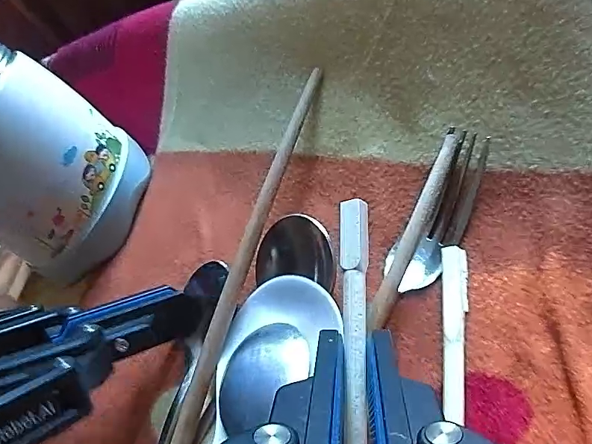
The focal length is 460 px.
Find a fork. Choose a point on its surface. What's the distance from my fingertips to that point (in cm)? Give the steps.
Where the fingertips would meet: at (347, 356), depth: about 12.9 cm
Fork: at (461, 185), depth: about 16.7 cm
Ahead = object depth - fingertip depth = 16.7 - 12.9 = 3.8 cm
Right of the fingertips: about 4.3 cm
Down from the fingertips: about -5.3 cm
Straight-line distance = sqrt(ahead^2 + right^2 + down^2) = sqrt(3.8^2 + 4.3^2 + (-5.3)^2) = 7.8 cm
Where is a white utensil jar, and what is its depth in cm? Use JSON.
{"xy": [13, 148], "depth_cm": 18.3}
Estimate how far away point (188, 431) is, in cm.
15.9
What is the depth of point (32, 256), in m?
0.22
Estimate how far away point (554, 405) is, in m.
0.12
